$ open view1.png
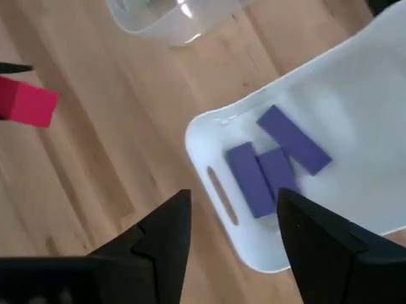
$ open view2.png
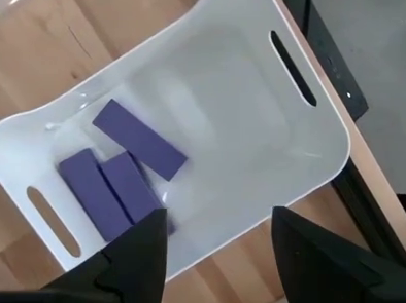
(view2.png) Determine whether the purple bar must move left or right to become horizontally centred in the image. Right.
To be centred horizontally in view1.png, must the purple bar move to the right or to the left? Left.
